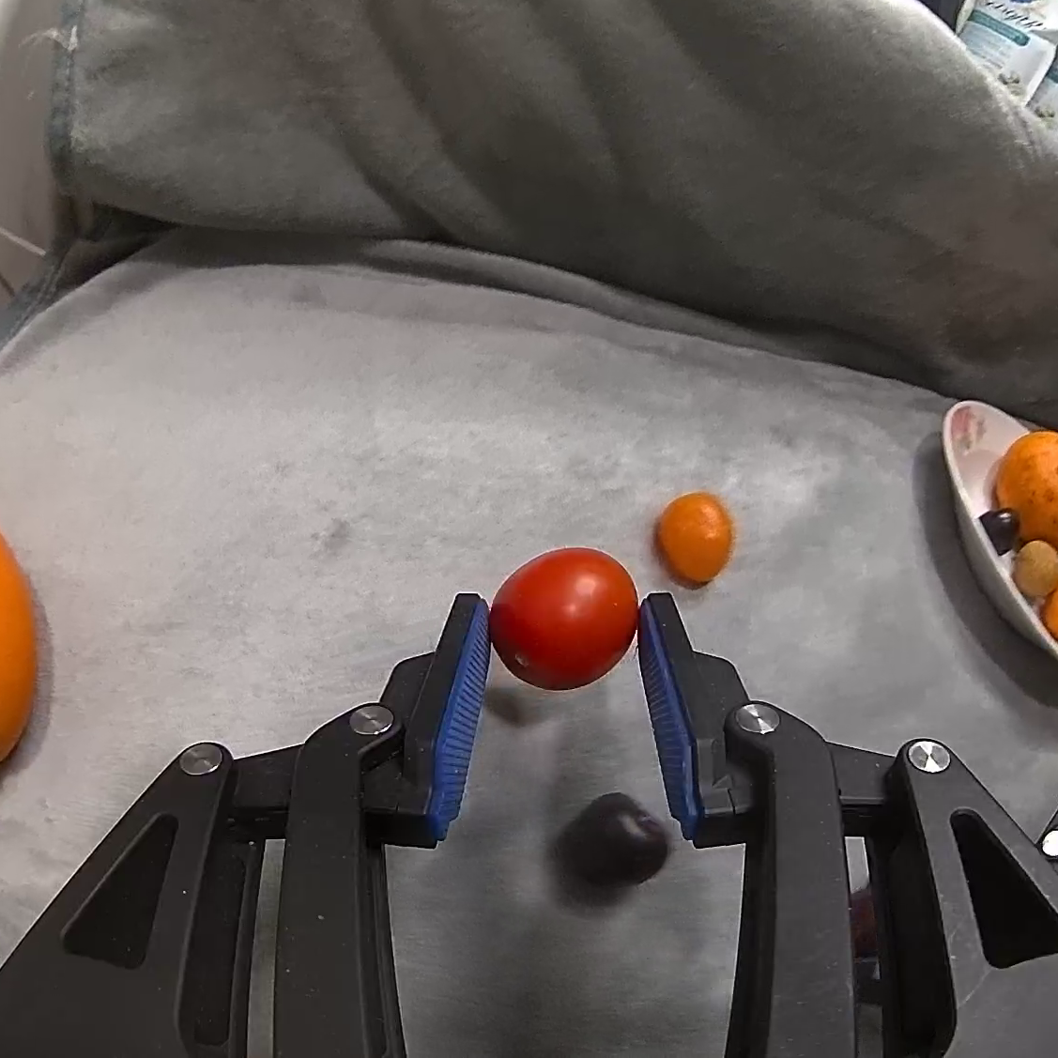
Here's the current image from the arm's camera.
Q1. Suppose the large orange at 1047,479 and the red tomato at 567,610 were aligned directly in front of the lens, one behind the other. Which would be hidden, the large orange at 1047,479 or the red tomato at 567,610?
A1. The large orange

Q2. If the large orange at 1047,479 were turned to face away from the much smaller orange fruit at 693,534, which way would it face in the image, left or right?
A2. Right

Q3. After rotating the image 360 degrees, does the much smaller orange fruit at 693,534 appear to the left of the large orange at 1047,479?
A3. Yes

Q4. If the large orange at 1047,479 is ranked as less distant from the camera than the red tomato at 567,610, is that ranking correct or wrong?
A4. Wrong

